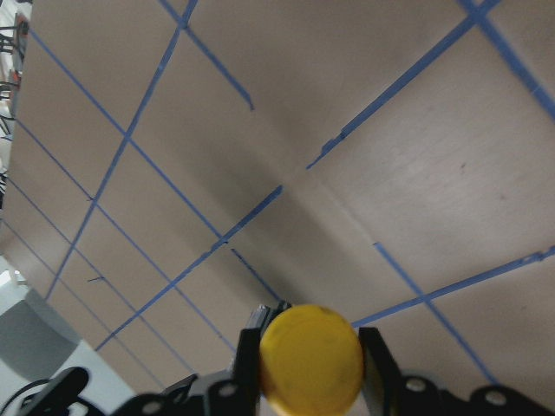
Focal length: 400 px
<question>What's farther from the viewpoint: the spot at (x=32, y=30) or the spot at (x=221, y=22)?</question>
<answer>the spot at (x=32, y=30)</answer>
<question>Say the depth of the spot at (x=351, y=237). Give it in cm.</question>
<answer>55.4 cm</answer>
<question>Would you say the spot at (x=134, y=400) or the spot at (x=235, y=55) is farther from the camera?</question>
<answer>the spot at (x=235, y=55)</answer>
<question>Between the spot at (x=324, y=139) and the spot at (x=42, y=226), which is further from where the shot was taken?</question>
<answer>the spot at (x=42, y=226)</answer>
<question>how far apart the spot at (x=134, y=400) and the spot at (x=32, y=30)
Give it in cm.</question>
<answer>75.0 cm</answer>
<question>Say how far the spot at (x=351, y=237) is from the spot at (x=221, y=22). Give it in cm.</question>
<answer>32.0 cm</answer>
